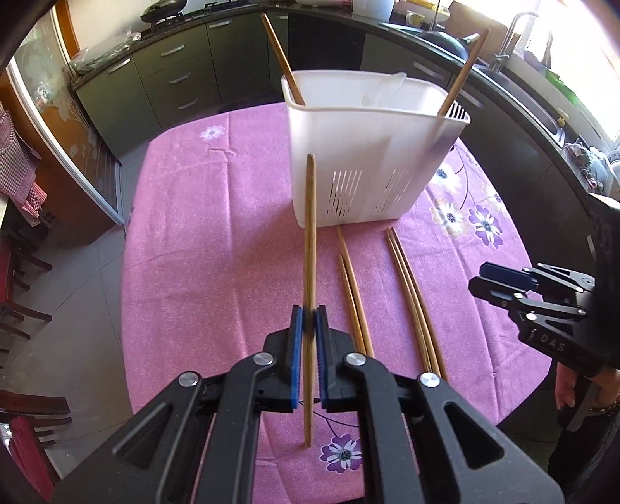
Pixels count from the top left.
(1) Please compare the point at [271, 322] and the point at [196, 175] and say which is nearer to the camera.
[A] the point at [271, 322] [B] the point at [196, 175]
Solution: [A] the point at [271, 322]
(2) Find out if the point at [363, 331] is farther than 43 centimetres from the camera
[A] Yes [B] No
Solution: [B] No
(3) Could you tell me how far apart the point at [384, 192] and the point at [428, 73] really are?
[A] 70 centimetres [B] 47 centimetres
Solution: [A] 70 centimetres
